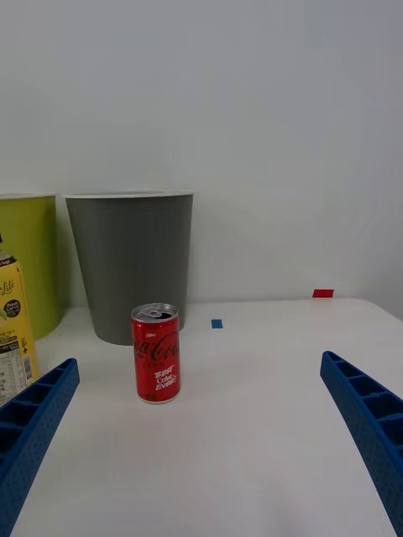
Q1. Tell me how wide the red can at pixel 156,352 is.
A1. About 5.0 cm

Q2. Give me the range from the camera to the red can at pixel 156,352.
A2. About 35.9 cm

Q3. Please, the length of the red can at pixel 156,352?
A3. About 11.3 cm

